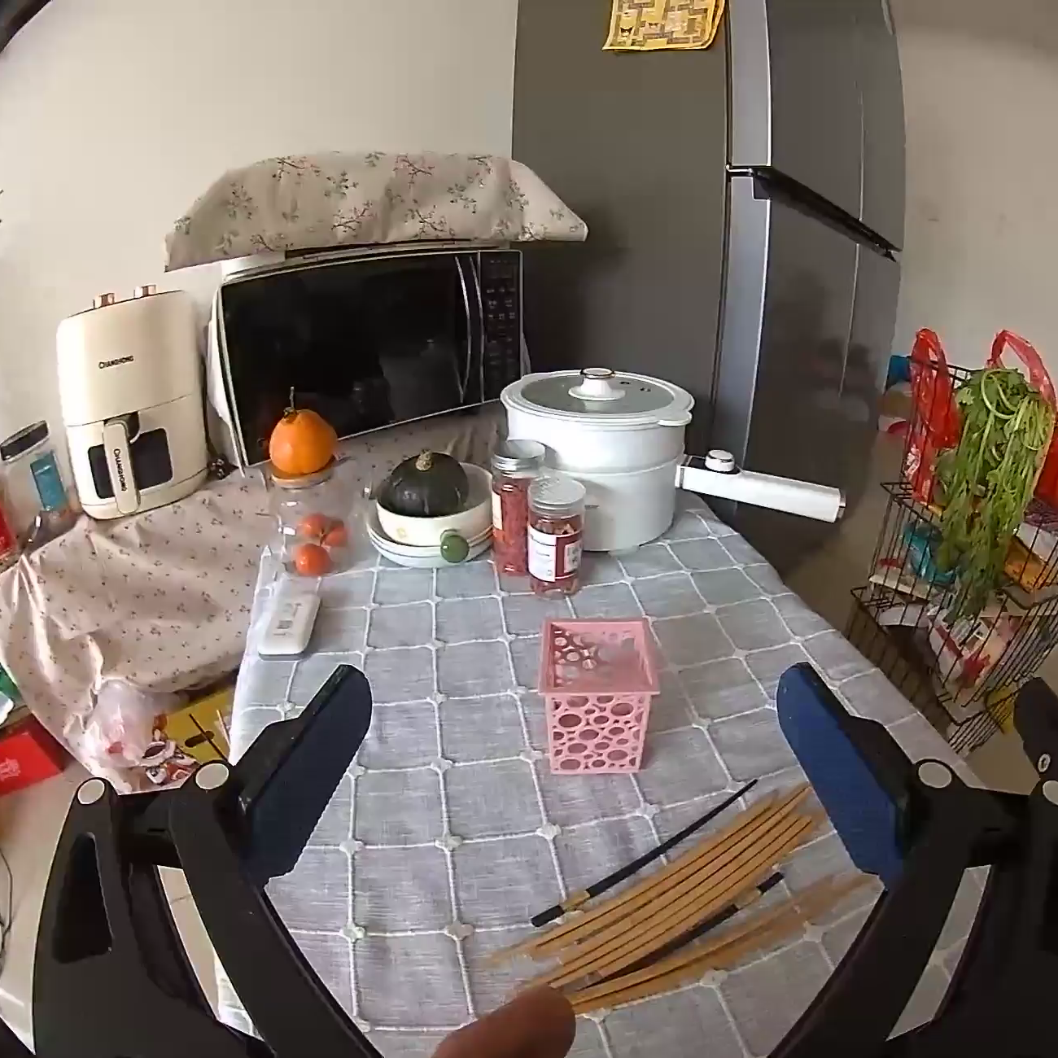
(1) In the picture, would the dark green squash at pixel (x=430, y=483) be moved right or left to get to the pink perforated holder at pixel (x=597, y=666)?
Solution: Right
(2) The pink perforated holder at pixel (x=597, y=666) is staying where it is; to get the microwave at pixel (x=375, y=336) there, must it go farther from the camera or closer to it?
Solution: Closer
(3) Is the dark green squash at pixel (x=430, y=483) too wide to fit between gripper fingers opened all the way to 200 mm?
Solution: No
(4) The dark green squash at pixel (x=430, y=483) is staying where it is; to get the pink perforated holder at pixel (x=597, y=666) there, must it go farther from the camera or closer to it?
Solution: Farther
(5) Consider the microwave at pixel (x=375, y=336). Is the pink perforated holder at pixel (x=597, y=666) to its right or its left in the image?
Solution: Right
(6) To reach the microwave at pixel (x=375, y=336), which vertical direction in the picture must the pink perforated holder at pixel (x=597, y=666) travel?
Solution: Up
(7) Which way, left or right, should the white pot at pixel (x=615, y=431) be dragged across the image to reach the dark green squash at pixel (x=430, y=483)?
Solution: Left
